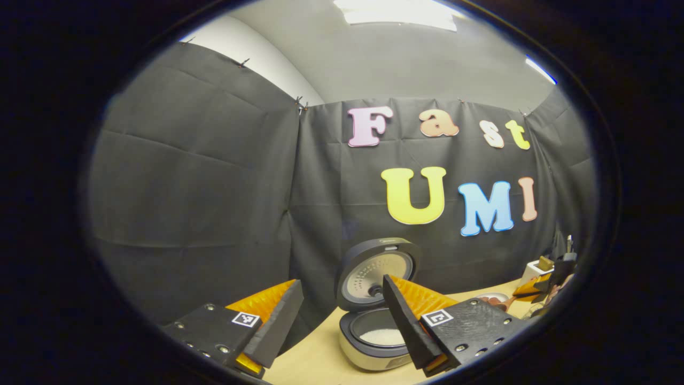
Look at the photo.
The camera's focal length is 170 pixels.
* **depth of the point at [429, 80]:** 66 inches
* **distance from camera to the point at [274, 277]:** 29 inches
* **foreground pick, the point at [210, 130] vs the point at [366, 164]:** The point at [210, 130]
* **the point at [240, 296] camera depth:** 20 inches
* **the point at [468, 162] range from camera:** 29 inches
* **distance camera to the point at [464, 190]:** 28 inches
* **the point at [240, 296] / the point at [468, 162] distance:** 53 inches
